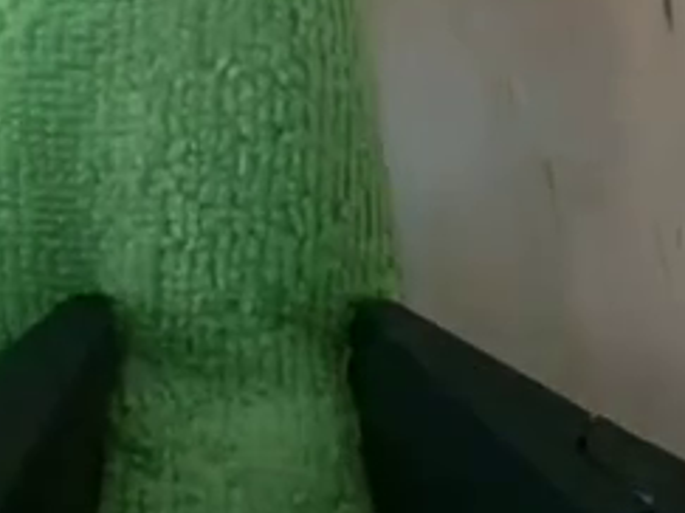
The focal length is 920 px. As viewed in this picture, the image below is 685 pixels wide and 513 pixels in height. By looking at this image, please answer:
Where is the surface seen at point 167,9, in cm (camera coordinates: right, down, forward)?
(-2.2, -3.0, 10.9)

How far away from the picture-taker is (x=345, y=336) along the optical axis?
0.108 m

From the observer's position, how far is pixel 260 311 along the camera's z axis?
0.105 m

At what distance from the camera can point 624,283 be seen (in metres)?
0.121

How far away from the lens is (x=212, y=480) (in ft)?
0.332

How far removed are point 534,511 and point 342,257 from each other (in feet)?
0.144

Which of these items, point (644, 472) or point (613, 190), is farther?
point (613, 190)

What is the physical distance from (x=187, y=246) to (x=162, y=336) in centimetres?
1.1

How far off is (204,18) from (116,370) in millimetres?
44

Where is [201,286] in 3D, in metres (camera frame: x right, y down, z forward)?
(-0.016, 0.003, 0.104)

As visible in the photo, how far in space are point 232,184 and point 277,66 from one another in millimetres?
16

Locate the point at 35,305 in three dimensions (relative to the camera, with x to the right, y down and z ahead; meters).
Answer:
(-0.036, 0.006, 0.102)

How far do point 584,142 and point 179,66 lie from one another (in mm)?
53

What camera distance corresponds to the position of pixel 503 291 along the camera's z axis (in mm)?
122

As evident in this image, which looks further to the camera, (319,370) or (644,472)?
(319,370)

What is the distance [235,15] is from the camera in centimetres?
11.0

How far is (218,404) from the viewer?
0.339ft

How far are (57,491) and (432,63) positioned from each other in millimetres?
80

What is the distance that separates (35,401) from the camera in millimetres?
74

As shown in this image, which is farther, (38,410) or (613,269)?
(613,269)

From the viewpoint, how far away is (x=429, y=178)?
4.93 inches
